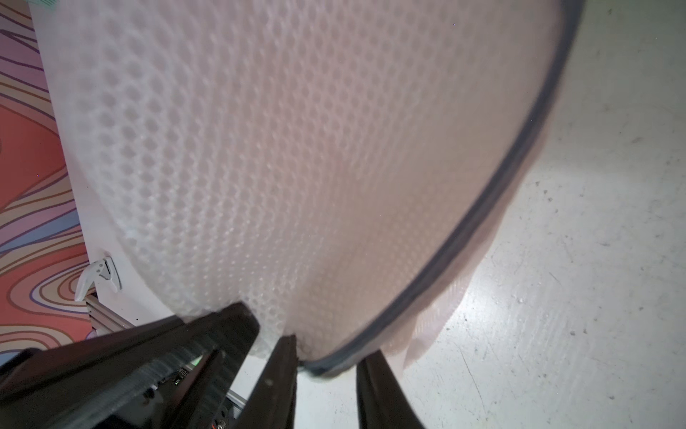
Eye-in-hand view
Question: how far apart the spot at 518,296 and the spot at 115,394
Give it in cm. No need to be exact.
Answer: roughly 22 centimetres

Question: From where this photo was taken, how far away is the spot at 518,188, in cm? No need to be exact.
Answer: roughly 15 centimetres

Question: Who is nearer to the camera, the spot at 141,371 or the spot at 48,257?
Answer: the spot at 141,371

Question: Could you estimate how far the spot at 508,315 is from the camera, in cm? No need to be exact.
Answer: roughly 17 centimetres

Question: Out of the spot at 115,394 and the spot at 518,296, which one is the farther away?
Answer: the spot at 518,296

Question: I'd like the distance from the camera to the spot at 520,203. Give it in cm. No need to be exact.
Answer: roughly 15 centimetres

Question: How much is the distance from the spot at 518,188 to the spot at 520,203, in cm? No need to be exact.
Answer: roughly 1 centimetre

